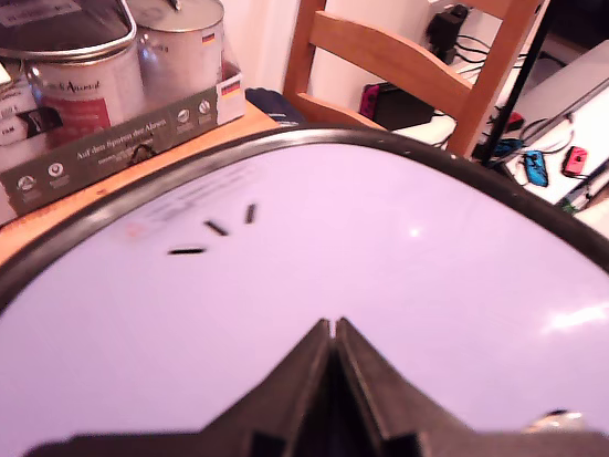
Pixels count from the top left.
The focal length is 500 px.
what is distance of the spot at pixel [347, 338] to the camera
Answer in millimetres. 117 millimetres
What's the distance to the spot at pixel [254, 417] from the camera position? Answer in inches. 3.3 inches
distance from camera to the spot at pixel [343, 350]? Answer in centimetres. 11.1 centimetres
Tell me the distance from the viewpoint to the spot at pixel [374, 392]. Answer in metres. 0.091 metres
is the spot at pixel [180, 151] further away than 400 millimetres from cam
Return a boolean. True
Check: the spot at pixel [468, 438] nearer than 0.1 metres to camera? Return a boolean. True
